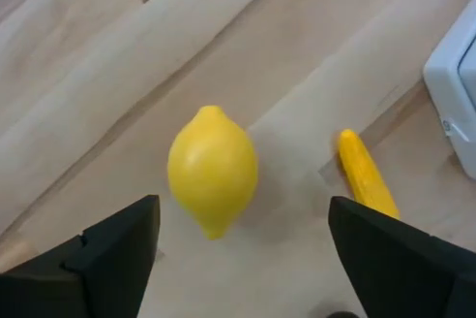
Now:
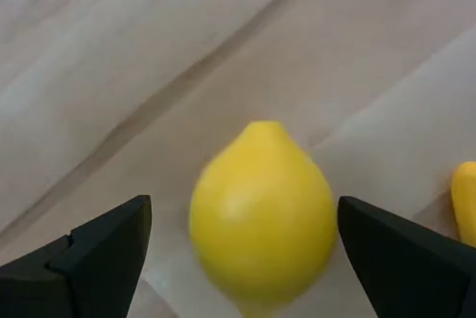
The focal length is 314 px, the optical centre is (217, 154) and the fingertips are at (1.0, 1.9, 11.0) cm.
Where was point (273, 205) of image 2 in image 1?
[218, 155]
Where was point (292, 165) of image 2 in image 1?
[228, 131]
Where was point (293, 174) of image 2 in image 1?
[230, 137]
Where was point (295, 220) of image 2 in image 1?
[232, 163]
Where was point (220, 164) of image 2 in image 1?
[186, 136]
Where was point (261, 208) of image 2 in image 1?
[211, 157]
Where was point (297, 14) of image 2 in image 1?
[232, 43]
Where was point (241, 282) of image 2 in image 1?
[201, 208]
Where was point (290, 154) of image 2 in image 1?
[227, 125]
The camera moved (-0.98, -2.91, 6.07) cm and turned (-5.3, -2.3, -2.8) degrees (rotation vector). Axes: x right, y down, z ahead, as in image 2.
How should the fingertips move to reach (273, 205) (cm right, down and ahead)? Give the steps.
Match in image 1: (218, 155)
Lens distortion: small
With the camera's turn undone = (218, 155) rotated by (5.3, 2.3, 2.8) degrees = (231, 126)
Disparity in y = 126 - 205 = -79 px
Pixels from centre = 126 - 154 = -28 px
Depth = (focal length * move down - pixels from centre * move ahead) / disparity = (314 * (-2.91) - (-28) * 6.07) / (-79) = (-913.74 - (-169.96)) / (-79) = -743.78 / (-79) = 9.4 cm
Right of the camera = (x - centre x) * depth / focal length = (273 - 217) * 9.4 / 314 = 1.7 cm
Down from the camera = (y - centre y) * depth / focal length = (205 - 154) * 9.4 / 314 = 1.5 cm
From the fingertips = (right, down, depth) - fingertips = (1.7, 1.5, 9.4) - (1.0, 1.9, 11.0) = (0.7, -0.4, -1.6) cm
Is that point where the fingertips would close? yes
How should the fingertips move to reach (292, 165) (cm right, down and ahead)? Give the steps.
Match in image 1: (228, 131)
Lens distortion: small
With the camera's turn undone = (228, 131) rotated by (5.3, 2.3, 2.8) degrees = (243, 102)
Disparity in y = 102 - 165 = -63 px
Pixels from centre = 102 - 154 = -52 px
Depth = (focal length * move down - pixels from centre * move ahead) / disparity = (314 * (-2.91) - (-52) * 6.07) / (-63) = (-913.74 - (-315.64)) / (-63) = -598.1 / (-63) = 9.5 cm
Right of the camera = (x - centre x) * depth / focal length = (292 - 217) * 9.5 / 314 = 2.3 cm
Down from the camera = (y - centre y) * depth / focal length = (165 - 154) * 9.5 / 314 = 0.3 cm
From the fingertips = (right, down, depth) - fingertips = (2.3, 0.3, 9.5) - (1.0, 1.9, 11.0) = (1.3, -1.6, -1.5) cm
Is that point where the fingertips would close? no
